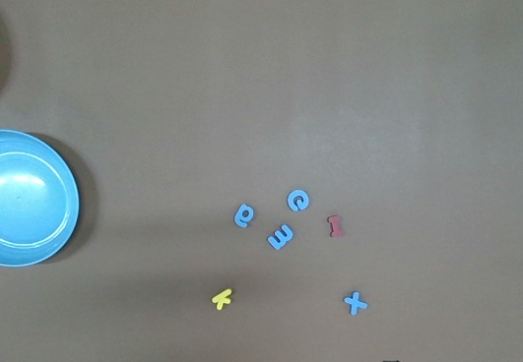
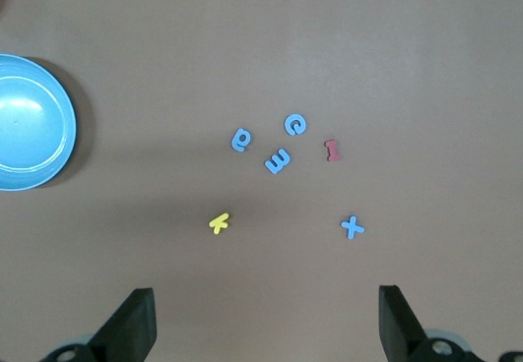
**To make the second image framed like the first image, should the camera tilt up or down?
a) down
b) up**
b

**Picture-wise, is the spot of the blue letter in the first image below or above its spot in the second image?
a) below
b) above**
a

